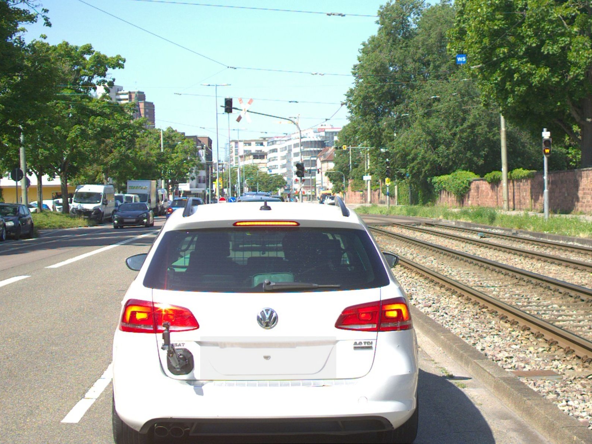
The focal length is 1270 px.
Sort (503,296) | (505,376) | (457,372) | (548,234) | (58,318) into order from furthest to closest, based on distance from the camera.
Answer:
(548,234) → (503,296) → (58,318) → (457,372) → (505,376)

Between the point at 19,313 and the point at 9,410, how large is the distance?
7238mm

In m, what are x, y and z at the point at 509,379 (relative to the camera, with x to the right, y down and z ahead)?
(1.60, 1.17, 9.46)

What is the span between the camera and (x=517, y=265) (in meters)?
25.6

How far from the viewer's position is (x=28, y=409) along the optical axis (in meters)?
8.82

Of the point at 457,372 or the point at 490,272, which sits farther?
the point at 490,272

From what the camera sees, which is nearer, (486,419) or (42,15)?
(486,419)

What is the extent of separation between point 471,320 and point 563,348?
8.01ft

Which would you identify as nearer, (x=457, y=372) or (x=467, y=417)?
(x=467, y=417)

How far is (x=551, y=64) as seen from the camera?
55.1m

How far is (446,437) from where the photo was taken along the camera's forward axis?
7866 millimetres

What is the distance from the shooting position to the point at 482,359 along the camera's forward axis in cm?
1060

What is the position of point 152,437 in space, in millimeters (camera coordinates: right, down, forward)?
(-689, 1025, 6094)

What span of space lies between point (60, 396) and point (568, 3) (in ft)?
151

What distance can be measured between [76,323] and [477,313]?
4867 millimetres

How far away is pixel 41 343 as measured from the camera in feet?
42.1

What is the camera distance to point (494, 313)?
609 inches

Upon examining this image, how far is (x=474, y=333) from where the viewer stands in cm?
1303

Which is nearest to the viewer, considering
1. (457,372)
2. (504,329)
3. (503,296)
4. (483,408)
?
(483,408)

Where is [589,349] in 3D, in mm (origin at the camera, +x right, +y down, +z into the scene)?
(2682, 1157, 11543)

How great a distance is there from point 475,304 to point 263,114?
4877 centimetres

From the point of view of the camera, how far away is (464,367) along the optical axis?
1094 cm

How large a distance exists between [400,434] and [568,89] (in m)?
51.8
